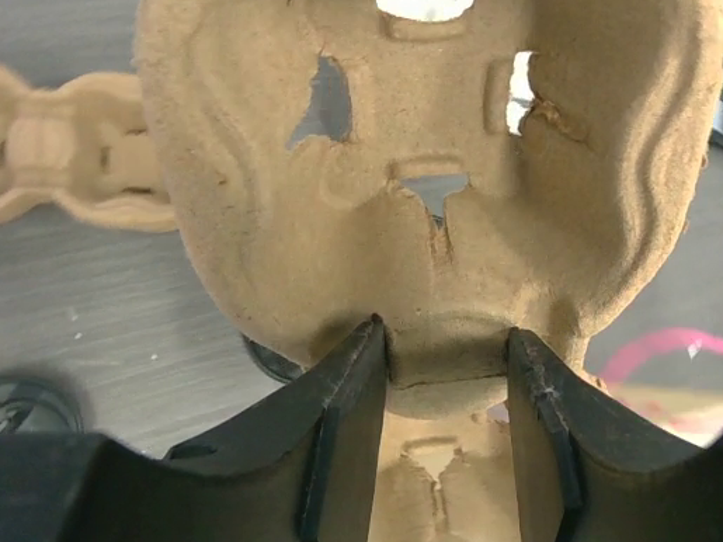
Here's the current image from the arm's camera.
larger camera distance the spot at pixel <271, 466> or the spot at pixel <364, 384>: The spot at pixel <364, 384>.
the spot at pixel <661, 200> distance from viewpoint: 11.9 cm.
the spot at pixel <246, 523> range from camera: 5.6 cm.
